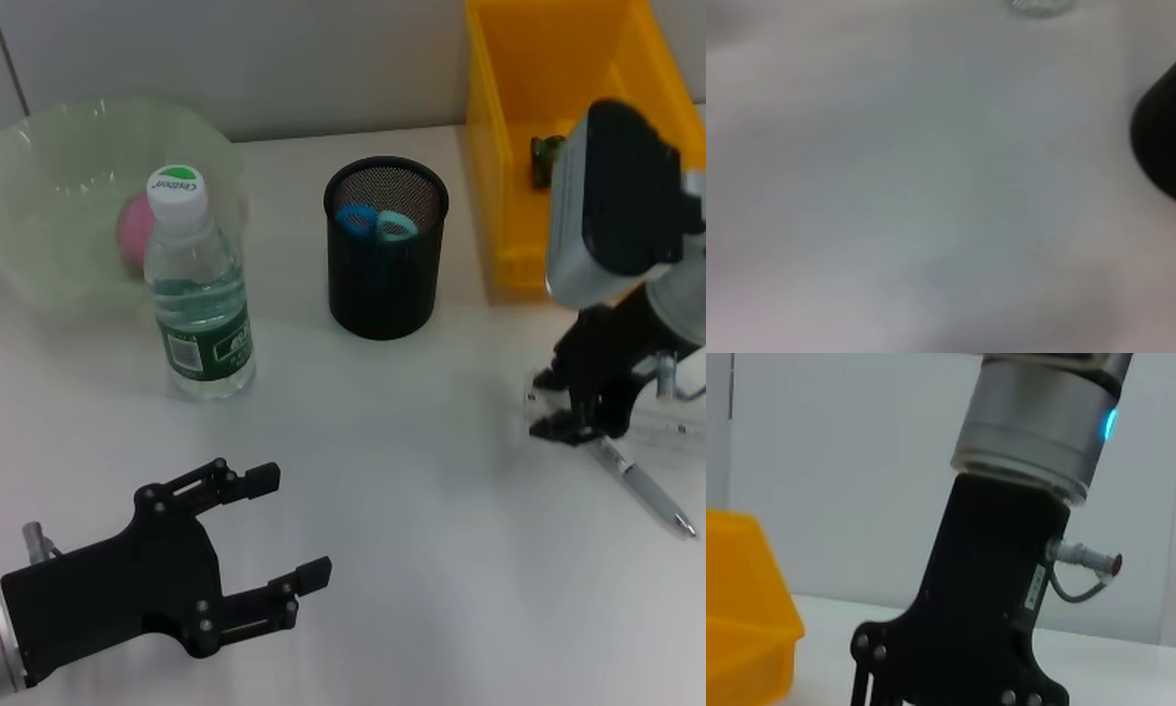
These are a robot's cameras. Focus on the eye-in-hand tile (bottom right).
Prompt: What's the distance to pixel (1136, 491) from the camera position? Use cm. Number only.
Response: 78.8

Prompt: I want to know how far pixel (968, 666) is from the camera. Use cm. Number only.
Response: 34.8

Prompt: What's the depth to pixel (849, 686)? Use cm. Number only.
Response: 61.2

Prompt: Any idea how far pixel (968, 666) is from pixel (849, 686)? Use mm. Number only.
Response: 278

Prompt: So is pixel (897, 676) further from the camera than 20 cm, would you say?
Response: yes

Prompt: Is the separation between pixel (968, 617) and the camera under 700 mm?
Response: yes

